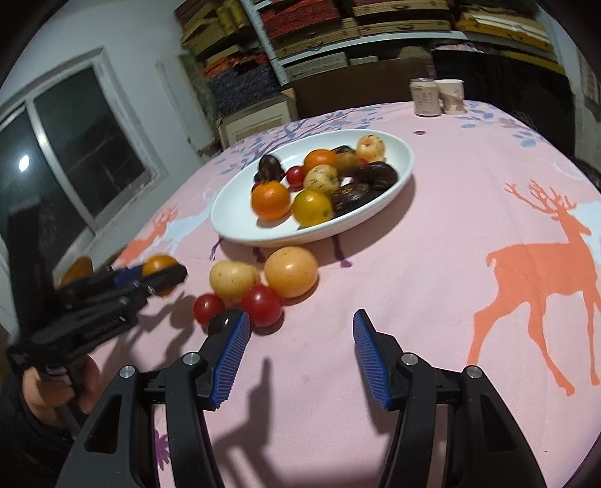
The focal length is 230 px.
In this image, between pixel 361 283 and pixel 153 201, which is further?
pixel 153 201

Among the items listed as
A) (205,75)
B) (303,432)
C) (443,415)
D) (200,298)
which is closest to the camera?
(443,415)

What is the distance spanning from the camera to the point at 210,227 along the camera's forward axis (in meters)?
0.32

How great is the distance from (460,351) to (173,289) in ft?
0.69

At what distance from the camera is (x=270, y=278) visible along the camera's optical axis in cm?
17.3

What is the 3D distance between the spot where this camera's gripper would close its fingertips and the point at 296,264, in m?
0.05

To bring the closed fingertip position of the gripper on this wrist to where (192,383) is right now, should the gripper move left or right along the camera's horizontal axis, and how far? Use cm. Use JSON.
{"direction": "left", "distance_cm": 3.7}

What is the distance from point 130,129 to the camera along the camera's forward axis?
39.57 inches

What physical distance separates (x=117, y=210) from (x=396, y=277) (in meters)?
1.51

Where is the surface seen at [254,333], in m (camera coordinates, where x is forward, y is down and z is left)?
(0.167, 0.059, 0.037)

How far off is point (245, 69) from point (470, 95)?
1526 millimetres

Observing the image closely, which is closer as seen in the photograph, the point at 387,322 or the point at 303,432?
the point at 303,432

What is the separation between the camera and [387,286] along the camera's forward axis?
0.519ft

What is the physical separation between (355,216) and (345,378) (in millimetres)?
116

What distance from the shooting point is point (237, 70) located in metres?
1.26

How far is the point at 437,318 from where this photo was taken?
0.13 m

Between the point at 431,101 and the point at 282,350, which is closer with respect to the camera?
the point at 282,350

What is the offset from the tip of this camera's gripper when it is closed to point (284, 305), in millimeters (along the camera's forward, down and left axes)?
(49, 2, 15)

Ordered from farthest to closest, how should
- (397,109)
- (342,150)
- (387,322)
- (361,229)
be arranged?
(397,109)
(342,150)
(361,229)
(387,322)

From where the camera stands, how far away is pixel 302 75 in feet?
3.71

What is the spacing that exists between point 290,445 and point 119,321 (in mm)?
125

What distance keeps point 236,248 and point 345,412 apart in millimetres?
204

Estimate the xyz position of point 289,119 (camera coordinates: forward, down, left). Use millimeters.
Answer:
(1269, -858, 84)

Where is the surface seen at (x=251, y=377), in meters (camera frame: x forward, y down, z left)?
(0.141, 0.083, 0.035)

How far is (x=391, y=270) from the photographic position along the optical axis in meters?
0.17

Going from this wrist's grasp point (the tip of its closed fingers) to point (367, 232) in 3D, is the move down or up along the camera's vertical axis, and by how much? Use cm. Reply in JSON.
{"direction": "up", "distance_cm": 5.7}

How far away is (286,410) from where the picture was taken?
0.12 meters
